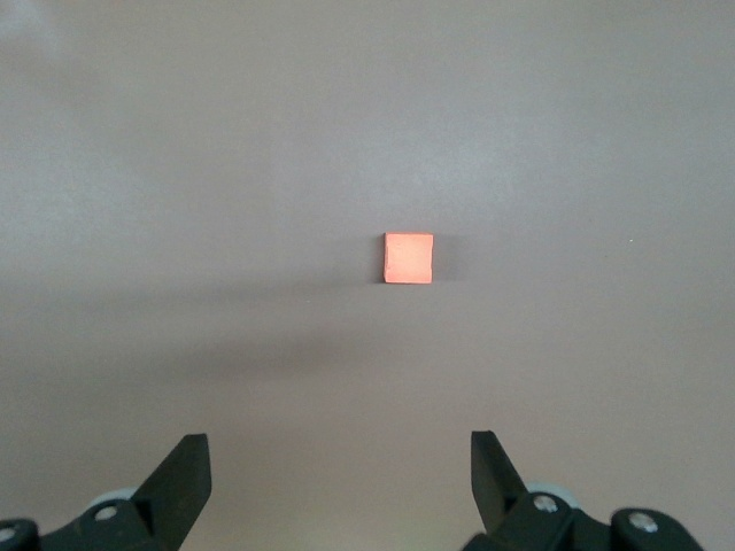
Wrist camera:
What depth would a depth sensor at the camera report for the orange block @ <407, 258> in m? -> The orange block @ <407, 258> lies at roughly 0.592 metres from the camera.
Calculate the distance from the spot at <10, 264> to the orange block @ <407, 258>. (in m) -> A string stretched from the spot at <10, 264> to the orange block @ <407, 258> would measure 0.573 metres.
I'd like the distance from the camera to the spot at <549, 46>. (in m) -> Seen from the camera, the spot at <549, 46> lies at a depth of 0.585 metres.
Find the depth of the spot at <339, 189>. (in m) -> From the viewpoint of this photo, the spot at <339, 189> is 0.618 metres away.
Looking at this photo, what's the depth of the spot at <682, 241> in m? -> The camera depth at the spot at <682, 241> is 0.621 metres.
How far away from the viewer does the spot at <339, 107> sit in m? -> The spot at <339, 107> lies at roughly 0.601 metres from the camera.
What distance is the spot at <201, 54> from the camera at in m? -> Relative to the camera, the spot at <201, 54> sits at a depth of 0.593 metres.
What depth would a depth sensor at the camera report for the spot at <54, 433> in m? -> From the lens, the spot at <54, 433> is about 0.675 metres away.
